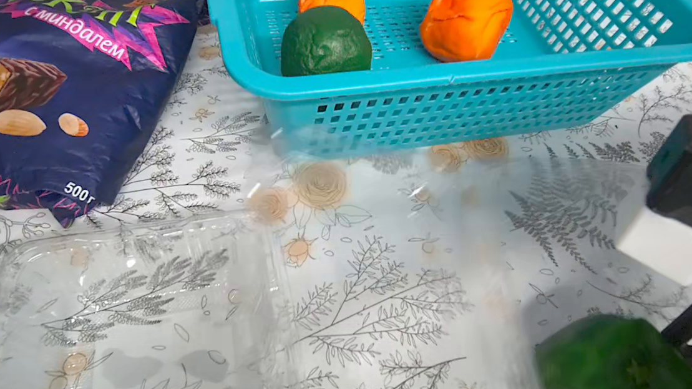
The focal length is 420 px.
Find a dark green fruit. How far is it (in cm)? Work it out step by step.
Pixel: (327, 45)
Opposite edges: (282, 43), (367, 37)
Size in the image = √((367 - 282)² + (43 - 37)²) = 85 px
Physical size ≈ 6.3 cm
Depth = focal length × physical size / size in the image = 420 × 6.3 / 85 = 31.1 cm
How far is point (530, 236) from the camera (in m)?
0.305
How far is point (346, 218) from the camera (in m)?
0.297
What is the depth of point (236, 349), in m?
0.239
